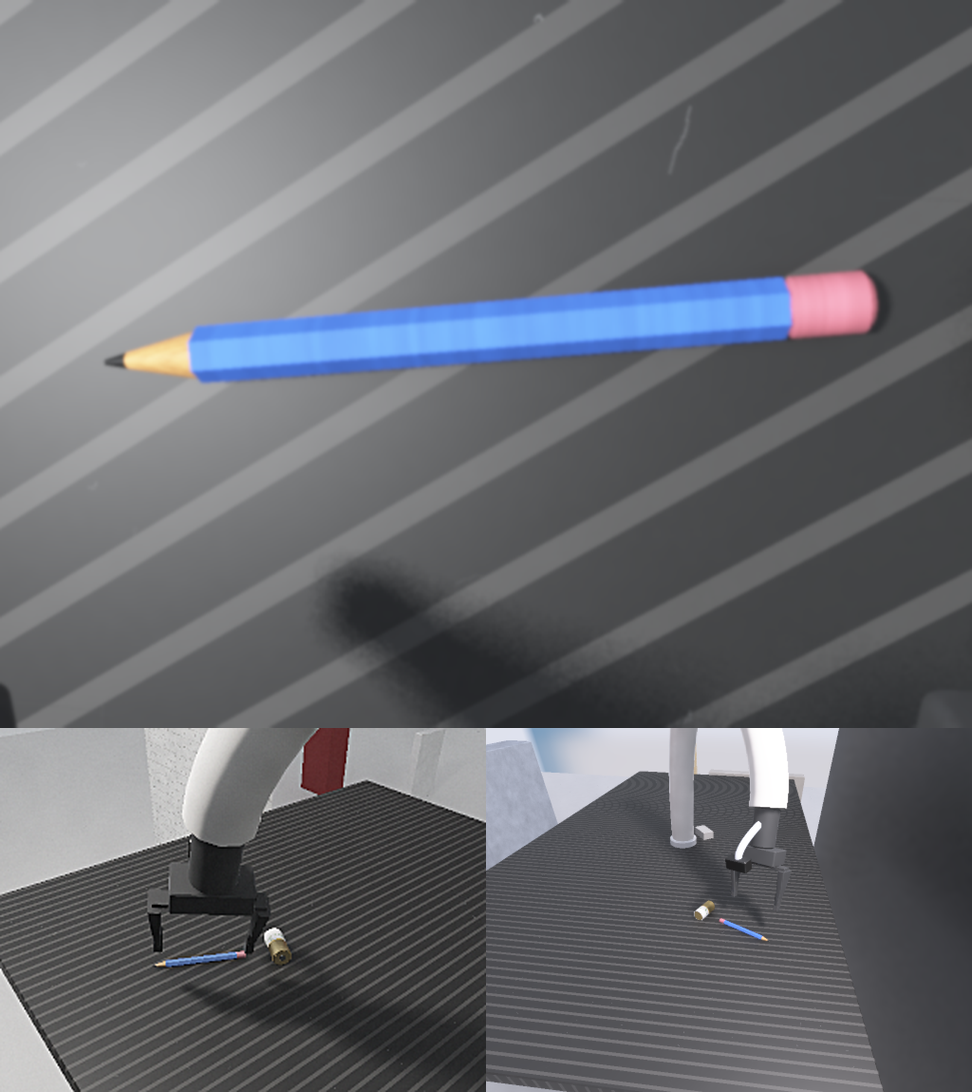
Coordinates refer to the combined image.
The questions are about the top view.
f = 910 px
Query: Distance of the pencil at [518, 329] from the lens?
[a] 21.7 centimetres [b] 14.5 centimetres [c] 32.5 centimetres [d] 9.7 centimetres
Result: b
Query: What's the camera's distance to the spot at [601, 219]?
[a] 30.2 centimetres [b] 15.1 centimetres [c] 60.2 centimetres [d] 7.6 centimetres
Result: b
Query: What's the depth to the spot at [234, 147]?
[a] 29.4 centimetres [b] 15.5 centimetres
Result: b
Query: depth of the spot at [694, 38]
[a] 14.8 centimetres [b] 3.1 centimetres [c] 6.8 centimetres
Result: a
Query: How far does the spot at [22, 531] lie from the point of view of this shot?
[a] 31.2 centimetres [b] 16.5 centimetres
Result: b
Query: Estimate the distance that separates the spot at [566, 339] and the pencil at [518, 329].
Result: 0.8 centimetres
Query: What's the z-distance of the spot at [931, 367] from the camera?
[a] 9.2 centimetres [b] 14.9 centimetres
Result: b
